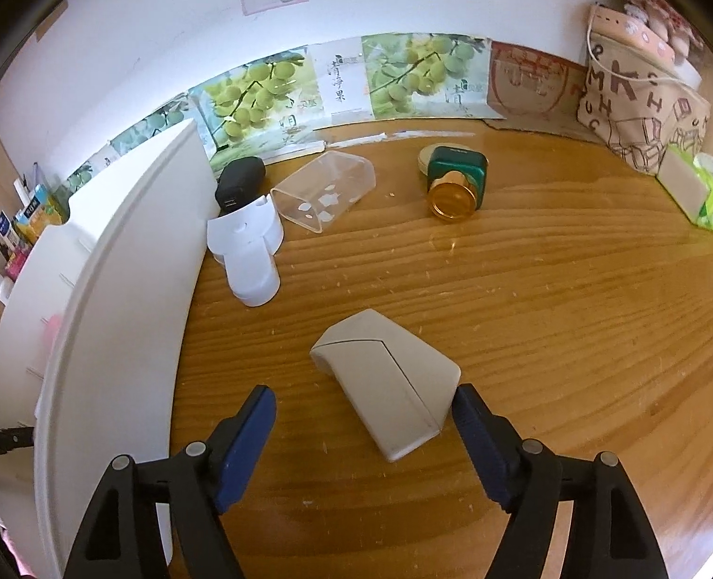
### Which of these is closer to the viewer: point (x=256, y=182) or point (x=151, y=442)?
point (x=151, y=442)

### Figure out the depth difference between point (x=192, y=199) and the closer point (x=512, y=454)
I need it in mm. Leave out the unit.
116

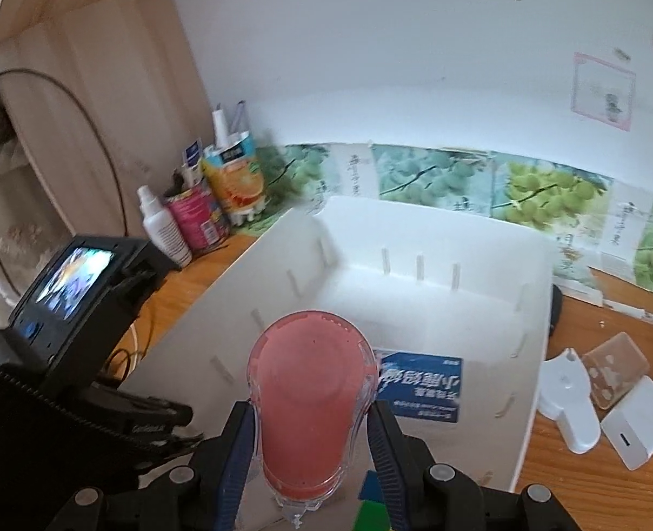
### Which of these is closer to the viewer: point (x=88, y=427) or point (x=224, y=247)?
point (x=88, y=427)

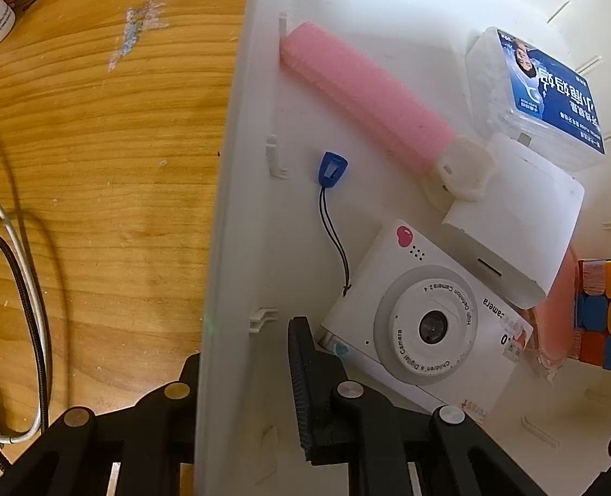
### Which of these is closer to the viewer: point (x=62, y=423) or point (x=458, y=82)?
point (x=62, y=423)

